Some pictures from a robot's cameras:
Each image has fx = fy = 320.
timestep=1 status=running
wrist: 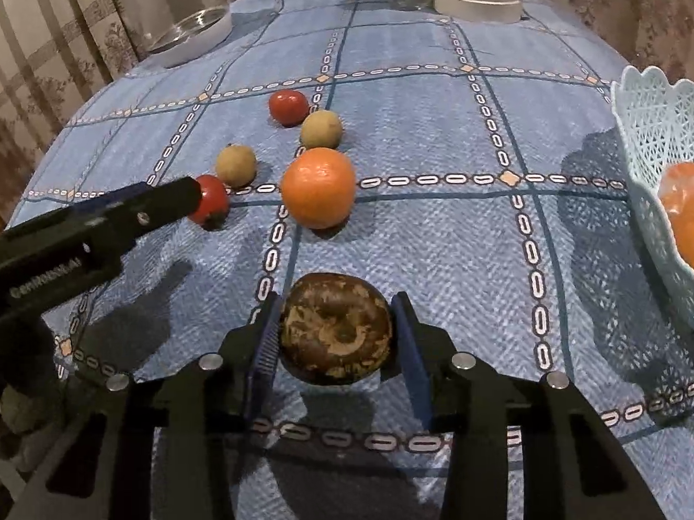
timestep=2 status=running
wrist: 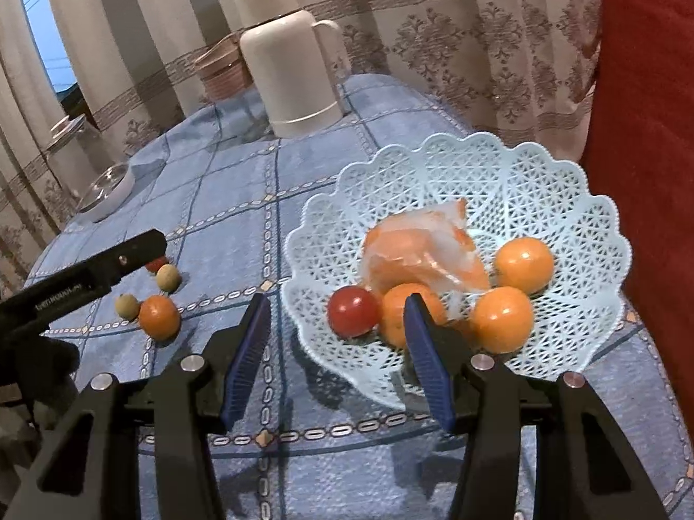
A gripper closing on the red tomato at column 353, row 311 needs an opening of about 3.0 cm.
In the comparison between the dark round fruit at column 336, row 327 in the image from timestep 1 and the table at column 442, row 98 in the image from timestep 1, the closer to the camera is the dark round fruit.
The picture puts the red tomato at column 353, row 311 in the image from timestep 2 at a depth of 17.0 cm.
